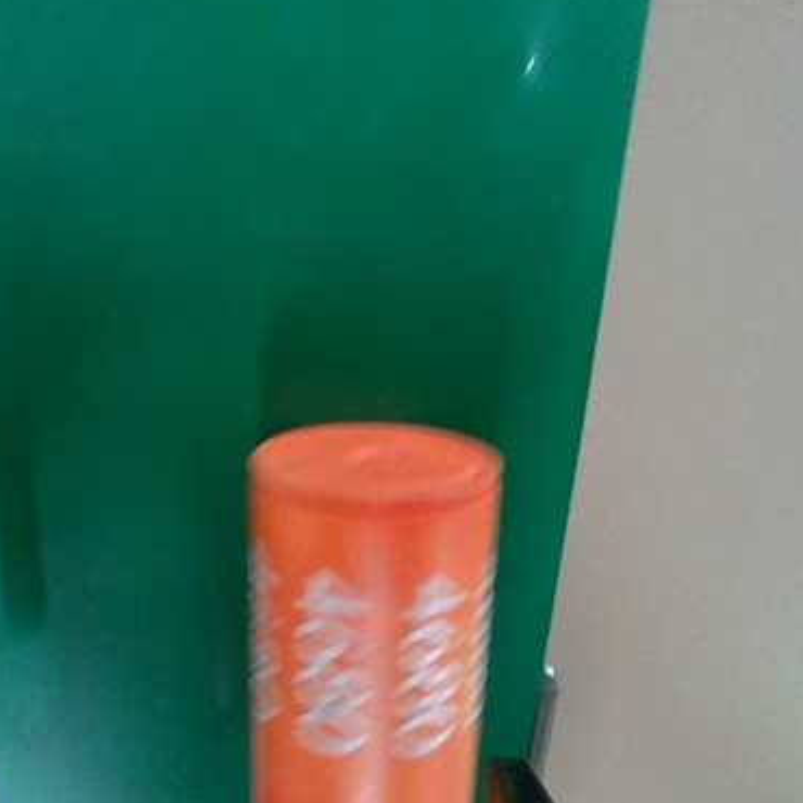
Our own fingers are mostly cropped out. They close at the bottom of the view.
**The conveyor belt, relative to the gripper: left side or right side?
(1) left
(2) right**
1

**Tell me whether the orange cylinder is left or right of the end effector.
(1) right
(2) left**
1

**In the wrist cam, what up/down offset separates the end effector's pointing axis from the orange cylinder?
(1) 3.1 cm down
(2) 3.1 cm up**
2

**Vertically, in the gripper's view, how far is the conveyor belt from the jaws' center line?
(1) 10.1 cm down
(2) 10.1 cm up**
2

